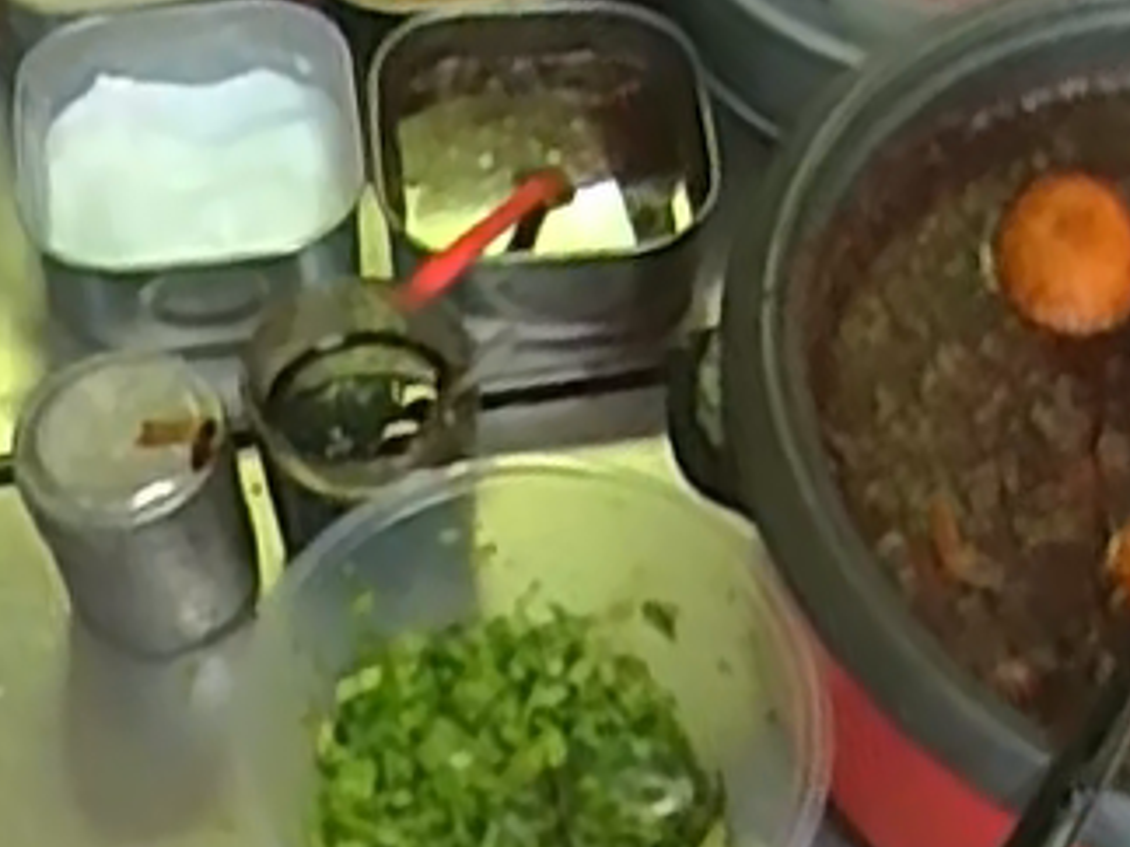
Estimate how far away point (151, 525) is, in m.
0.53
